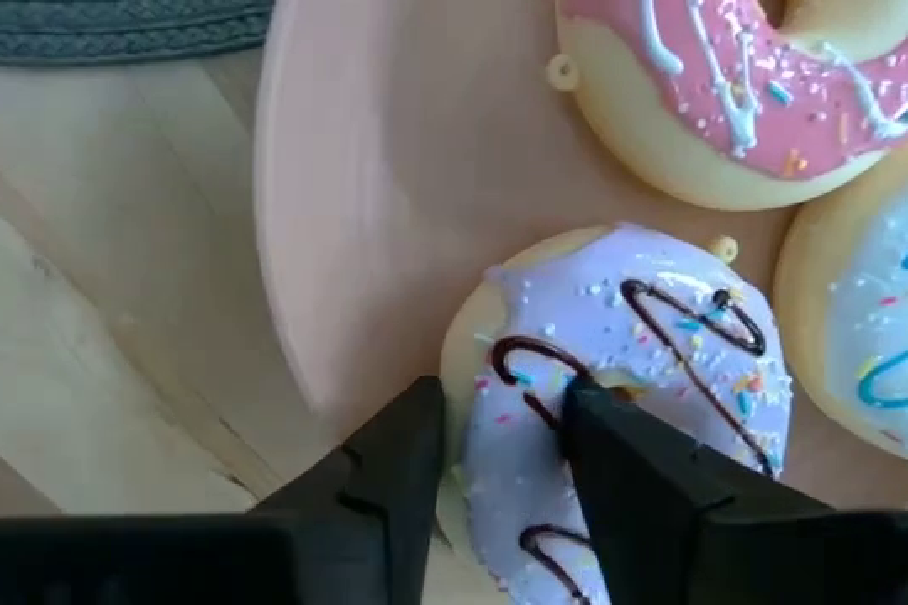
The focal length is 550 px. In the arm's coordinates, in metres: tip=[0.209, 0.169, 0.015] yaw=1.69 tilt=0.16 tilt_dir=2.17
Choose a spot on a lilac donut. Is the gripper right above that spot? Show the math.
Lilac donut: at (648, 363)
Spot straight below the gripper: (513, 399)
Error right in the picture ≈ 0.021 m
Error up in the picture ≈ 0.011 m
Picture right, in the arm's axes = (cos(yaw), sin(yaw)) = (cos(1.69), sin(1.69)) = (-0.119, 0.993)
Picture up, in the arm's axes = (-sin(yaw), cos(yaw)) = (-0.993, -0.119)
Move = error right * picture right + error up * picture up = 0.021 * (-0.119, 0.993) + 0.011 * (-0.993, -0.119) = (-0.013, 0.020) m
Target = tip + move = (0.209, 0.169) + (-0.013, 0.020) = (0.196, 0.189) m
Distance to move = sqrt((-0.013)^2 + 0.020^2) = 0.024 m
Lined up (within 0.02 m)? 0.024 >= 0.02, so no
